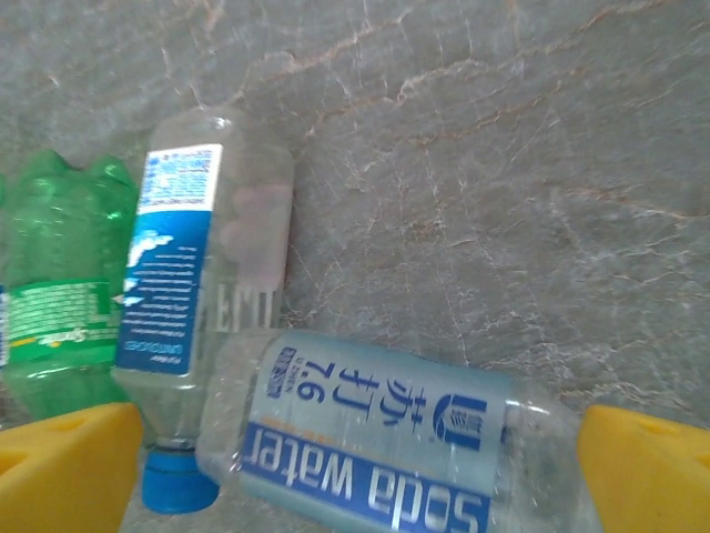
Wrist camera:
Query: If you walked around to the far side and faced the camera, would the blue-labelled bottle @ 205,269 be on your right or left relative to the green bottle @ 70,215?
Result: left
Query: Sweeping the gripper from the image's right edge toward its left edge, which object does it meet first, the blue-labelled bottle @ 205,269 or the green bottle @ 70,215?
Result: the blue-labelled bottle
